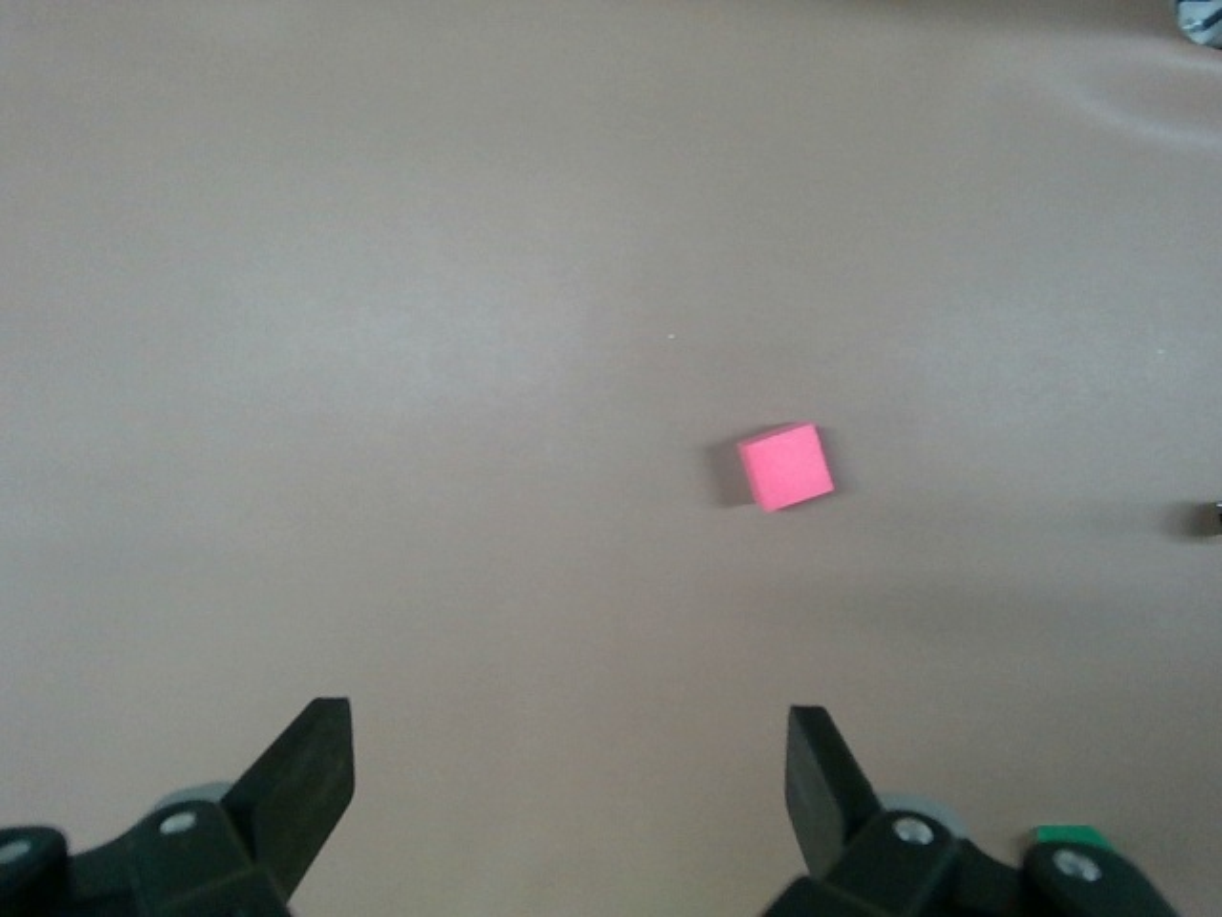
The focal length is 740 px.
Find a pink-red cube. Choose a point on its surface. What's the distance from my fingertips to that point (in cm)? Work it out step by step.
Where the fingertips would meet: at (570, 746), depth ~ 16.4 cm
Pink-red cube: at (783, 459), depth ~ 62.0 cm
Forward = object depth - fingertip depth = 62.0 - 16.4 = 45.6 cm
Right of the fingertips ~ 15.0 cm
Down from the fingertips ~ -6.8 cm
Straight-line distance = sqrt(forward**2 + right**2 + down**2) = sqrt(45.6**2 + 15.0**2 + (-6.8)**2) = 48.5 cm
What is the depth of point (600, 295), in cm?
67.4
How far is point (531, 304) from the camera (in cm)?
67.8
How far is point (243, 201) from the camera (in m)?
0.685
